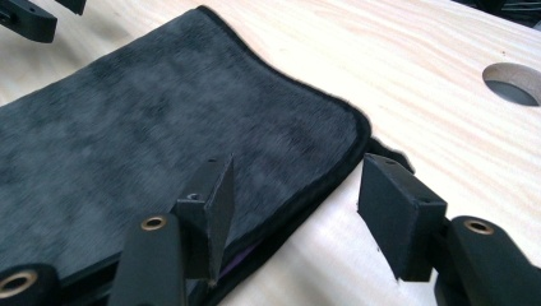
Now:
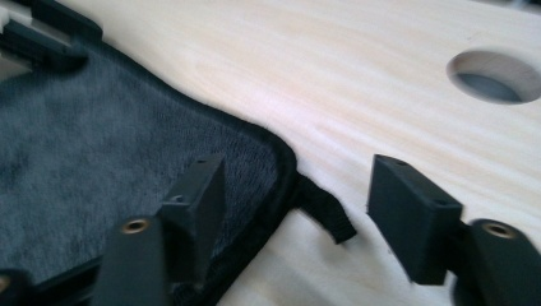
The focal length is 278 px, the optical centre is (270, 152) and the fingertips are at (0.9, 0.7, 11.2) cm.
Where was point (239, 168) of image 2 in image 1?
[330, 126]
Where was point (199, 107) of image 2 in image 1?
[294, 81]
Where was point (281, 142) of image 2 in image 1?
[358, 113]
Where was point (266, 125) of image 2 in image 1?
[346, 100]
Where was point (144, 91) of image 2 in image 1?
[248, 63]
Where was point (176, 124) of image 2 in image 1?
[278, 90]
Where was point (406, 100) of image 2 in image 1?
[448, 93]
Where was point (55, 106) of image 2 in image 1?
[179, 67]
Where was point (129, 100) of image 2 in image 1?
[237, 68]
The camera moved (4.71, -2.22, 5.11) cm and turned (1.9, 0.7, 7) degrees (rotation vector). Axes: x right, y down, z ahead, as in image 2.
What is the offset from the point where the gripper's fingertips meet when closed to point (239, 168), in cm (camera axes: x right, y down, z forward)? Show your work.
Same point in image 1: (330, 126)
Lens distortion: small
Without the rotation = (330, 126) rotated by (-1.9, -0.7, -7) degrees = (323, 128)
Parallax in x = 323 - 239 = 84 px
Pixels from centre = 323 - 270 = 53 px
Depth = (focal length * move right - pixels from centre * move ahead) / parallax = (278 * 4.71 - 53 * 5.11) / 84 = (1309.38 - 270.83) / 84 = 1038.55 / 84 = 12.4 cm
Right of the camera = (x - centre x) * depth / focal length = (239 - 270) * 12.4 / 278 = -1.4 cm
Down from the camera = (y - centre y) * depth / focal length = (168 - 152) * 12.4 / 278 = 0.7 cm
From the fingertips = (right, down, depth) - fingertips = (-1.4, 0.7, 12.4) - (0.9, 0.7, 11.2) = (-2.3, 0.0, 1.2) cm
Between the fingers? maybe
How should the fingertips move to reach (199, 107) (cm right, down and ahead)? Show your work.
Same point in image 1: (294, 81)
Lens distortion: small
Without the rotation = (294, 81) rotated by (-1.9, -0.7, -7) degrees = (282, 89)
Parallax in x = 282 - 199 = 83 px
Pixels from centre = 282 - 270 = 12 px
Depth = (focal length * move right - pixels from centre * move ahead) / parallax = (278 * 4.71 - 12 * 5.11) / 83 = (1309.38 - 61.32) / 83 = 1248.06 / 83 = 15.0 cm
Right of the camera = (x - centre x) * depth / focal length = (199 - 270) * 15.0 / 278 = -3.8 cm
Down from the camera = (y - centre y) * depth / focal length = (107 - 152) * 15.0 / 278 = -2.4 cm
From the fingertips = (right, down, depth) - fingertips = (-3.8, -2.4, 15.0) - (0.9, 0.7, 11.2) = (-4.7, -3.1, 3.8) cm
Between the fingers? no
